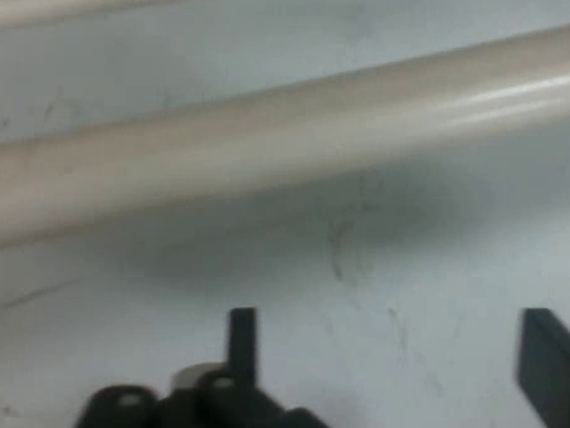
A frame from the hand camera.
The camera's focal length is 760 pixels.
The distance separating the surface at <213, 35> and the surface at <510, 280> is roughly 5.7 inches.
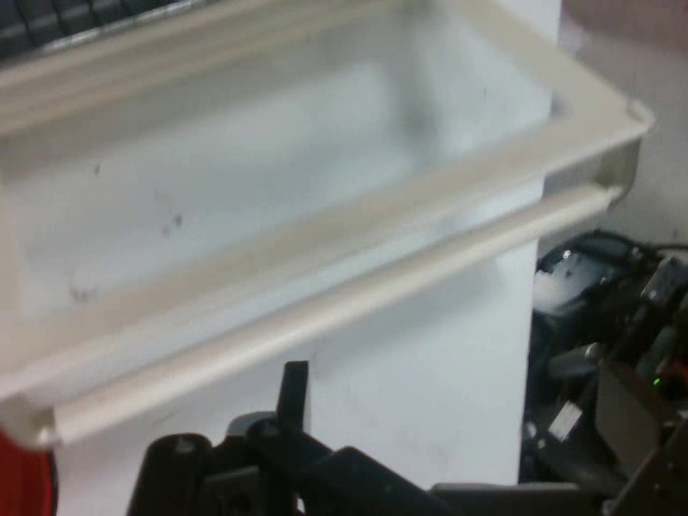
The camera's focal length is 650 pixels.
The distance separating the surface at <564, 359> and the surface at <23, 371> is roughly 24.6 inches.
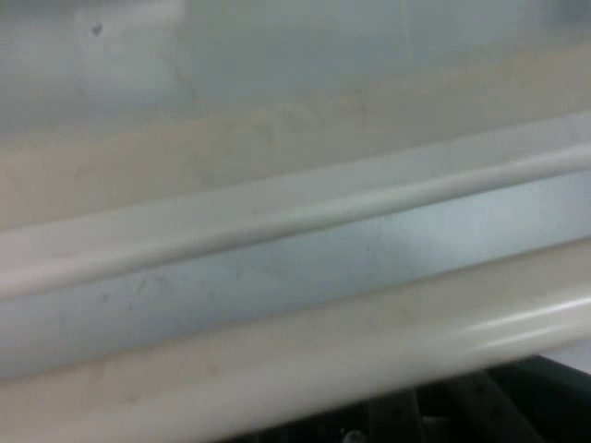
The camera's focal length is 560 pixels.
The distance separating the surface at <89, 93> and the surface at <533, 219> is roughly 9.0 inches.
